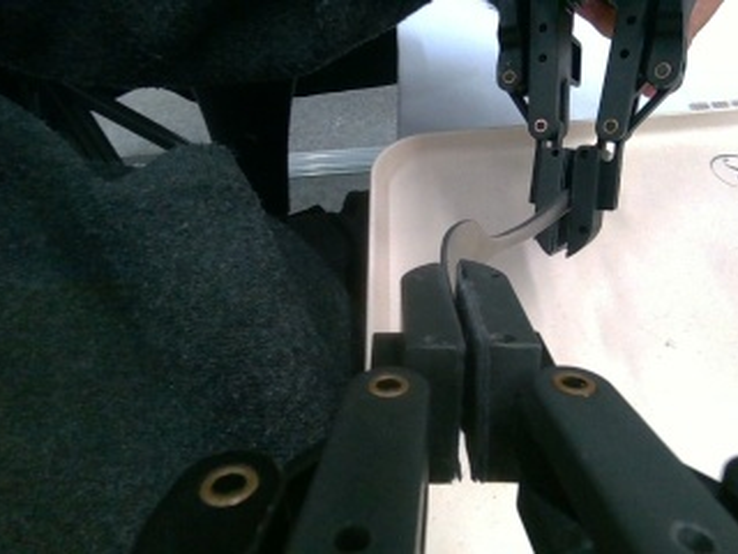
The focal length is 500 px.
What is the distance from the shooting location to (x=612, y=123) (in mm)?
170

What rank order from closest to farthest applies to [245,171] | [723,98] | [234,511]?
[234,511] < [723,98] < [245,171]

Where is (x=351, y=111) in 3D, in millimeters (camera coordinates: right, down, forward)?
(-54, -553, 1688)

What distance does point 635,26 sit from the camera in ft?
0.510

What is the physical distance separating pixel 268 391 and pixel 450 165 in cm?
17.8

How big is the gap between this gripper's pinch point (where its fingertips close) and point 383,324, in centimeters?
12.7

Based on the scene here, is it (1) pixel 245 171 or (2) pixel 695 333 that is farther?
(1) pixel 245 171

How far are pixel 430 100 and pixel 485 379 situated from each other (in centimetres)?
31.3

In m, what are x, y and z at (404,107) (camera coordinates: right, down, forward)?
(0.026, -0.121, 0.355)

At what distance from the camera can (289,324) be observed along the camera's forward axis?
0.223 meters

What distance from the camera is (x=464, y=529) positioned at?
18.0 centimetres

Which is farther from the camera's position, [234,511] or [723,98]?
[723,98]

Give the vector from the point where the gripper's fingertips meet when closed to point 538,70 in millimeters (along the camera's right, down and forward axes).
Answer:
(45, -82, 68)

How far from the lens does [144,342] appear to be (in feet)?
0.721

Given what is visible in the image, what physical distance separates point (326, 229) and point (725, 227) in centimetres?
25.0

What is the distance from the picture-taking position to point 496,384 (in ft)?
0.255

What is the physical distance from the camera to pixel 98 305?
0.221m

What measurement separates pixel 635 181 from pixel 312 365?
8.20 inches

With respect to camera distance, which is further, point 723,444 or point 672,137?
point 672,137

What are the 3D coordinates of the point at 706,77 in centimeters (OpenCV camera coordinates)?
(23.7, -14.0, 33.3)

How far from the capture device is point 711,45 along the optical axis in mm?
354

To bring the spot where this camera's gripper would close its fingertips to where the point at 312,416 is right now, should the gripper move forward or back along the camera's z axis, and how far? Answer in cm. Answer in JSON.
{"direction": "forward", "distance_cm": 9.2}

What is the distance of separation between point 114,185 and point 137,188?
11 millimetres

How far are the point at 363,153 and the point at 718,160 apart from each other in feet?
4.353

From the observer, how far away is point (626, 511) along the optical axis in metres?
0.047

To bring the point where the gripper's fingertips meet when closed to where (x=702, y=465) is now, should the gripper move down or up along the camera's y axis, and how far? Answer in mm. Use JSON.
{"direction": "down", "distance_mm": 65}

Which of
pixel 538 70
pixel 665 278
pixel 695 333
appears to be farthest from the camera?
pixel 665 278
